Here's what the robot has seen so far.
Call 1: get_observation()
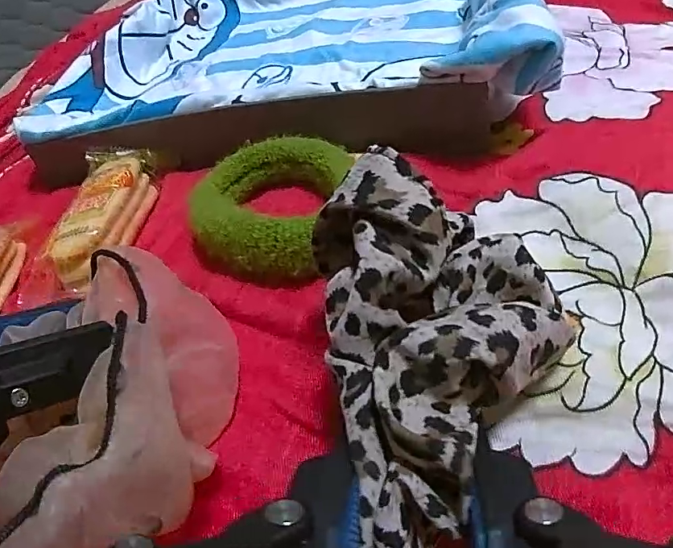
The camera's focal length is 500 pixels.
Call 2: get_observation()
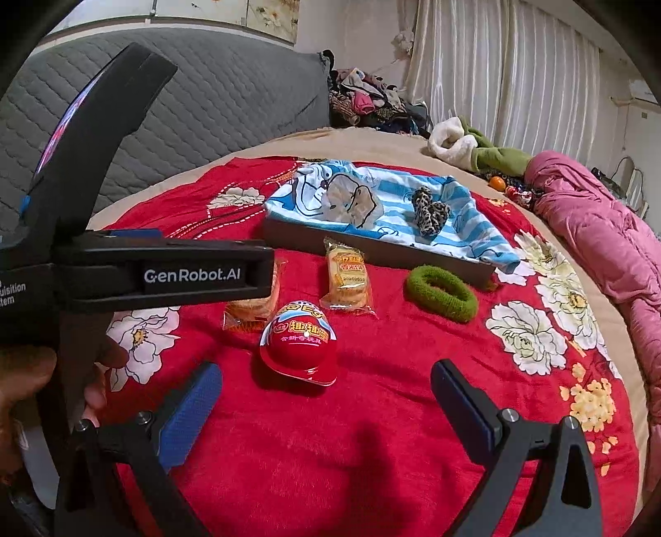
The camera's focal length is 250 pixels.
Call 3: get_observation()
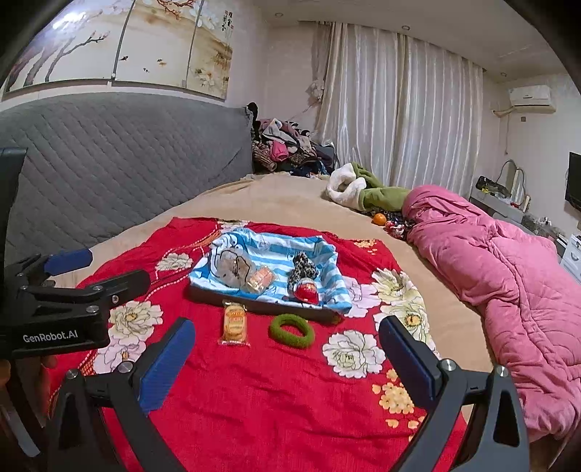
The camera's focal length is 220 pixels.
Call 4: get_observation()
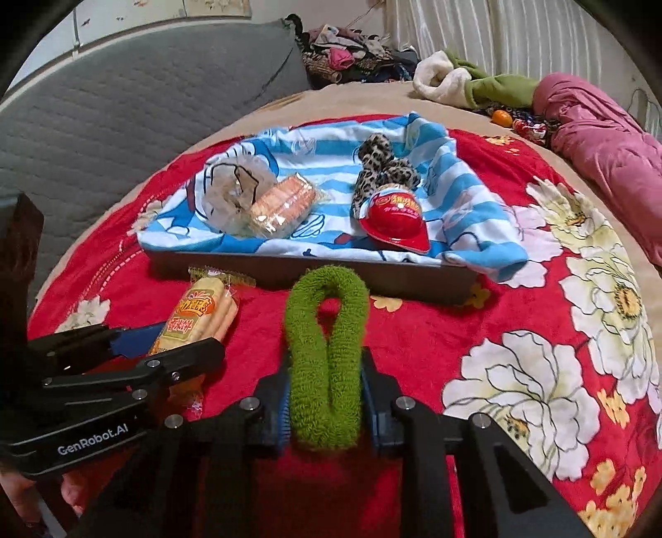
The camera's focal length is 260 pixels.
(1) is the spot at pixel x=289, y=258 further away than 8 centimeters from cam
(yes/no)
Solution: Yes
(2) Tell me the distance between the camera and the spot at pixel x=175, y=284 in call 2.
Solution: 7.2 centimeters
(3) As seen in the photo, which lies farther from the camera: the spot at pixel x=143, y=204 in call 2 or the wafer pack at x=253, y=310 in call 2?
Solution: The spot at pixel x=143, y=204 in call 2
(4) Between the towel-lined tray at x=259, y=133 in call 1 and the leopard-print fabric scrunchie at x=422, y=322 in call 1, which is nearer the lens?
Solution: The leopard-print fabric scrunchie
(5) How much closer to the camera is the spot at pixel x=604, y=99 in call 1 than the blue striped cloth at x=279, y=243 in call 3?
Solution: 42.3 centimeters
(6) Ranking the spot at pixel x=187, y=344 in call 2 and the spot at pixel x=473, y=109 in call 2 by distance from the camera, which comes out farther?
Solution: The spot at pixel x=473, y=109 in call 2
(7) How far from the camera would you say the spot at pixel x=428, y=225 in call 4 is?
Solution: 21.0 centimeters
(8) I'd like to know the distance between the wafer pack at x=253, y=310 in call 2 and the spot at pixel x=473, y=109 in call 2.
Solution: 270.5 centimeters
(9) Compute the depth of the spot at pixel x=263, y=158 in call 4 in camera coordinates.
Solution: 33.1 centimeters
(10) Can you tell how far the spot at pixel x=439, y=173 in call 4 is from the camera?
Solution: 21.5 centimeters
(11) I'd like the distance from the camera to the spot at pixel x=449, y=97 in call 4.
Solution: 60.0 centimeters
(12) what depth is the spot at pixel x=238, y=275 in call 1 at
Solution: 17.2 centimeters
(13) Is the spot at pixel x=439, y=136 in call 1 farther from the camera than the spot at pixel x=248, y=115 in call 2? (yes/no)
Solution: No
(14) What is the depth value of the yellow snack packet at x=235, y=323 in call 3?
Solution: 36.7 centimeters
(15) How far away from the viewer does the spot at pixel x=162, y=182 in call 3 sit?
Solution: 89.5 centimeters
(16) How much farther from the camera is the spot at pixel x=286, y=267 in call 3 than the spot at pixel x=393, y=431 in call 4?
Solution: 50.9 centimeters
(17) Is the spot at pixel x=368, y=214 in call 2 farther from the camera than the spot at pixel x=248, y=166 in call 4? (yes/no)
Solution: Yes
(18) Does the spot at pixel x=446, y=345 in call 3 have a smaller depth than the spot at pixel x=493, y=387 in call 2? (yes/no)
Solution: No
